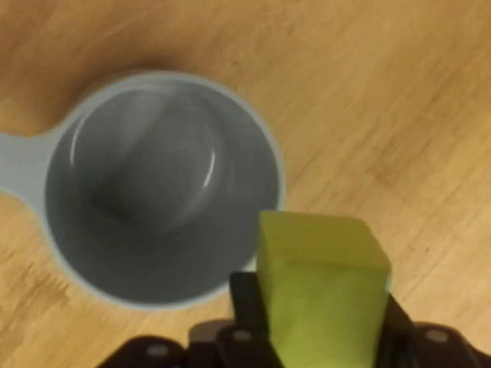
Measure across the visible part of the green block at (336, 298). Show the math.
Physical size ≈ 3.0 cm
Endpoints: (262, 292), (386, 302)
Size in the image = sqrt((386 - 262)^2 + (302 - 292)^2) = 124 px
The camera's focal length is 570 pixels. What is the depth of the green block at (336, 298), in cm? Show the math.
Depth = focal length * physical size / size in the image = 570 * 3.0 / 124 = 13.8 cm
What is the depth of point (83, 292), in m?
0.270
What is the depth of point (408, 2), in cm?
25.0
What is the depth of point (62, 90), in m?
0.232
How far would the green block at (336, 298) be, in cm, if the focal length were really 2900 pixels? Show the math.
Depth = focal length * physical size / size in the image = 2900 * 3.0 / 124 = 70.2 cm
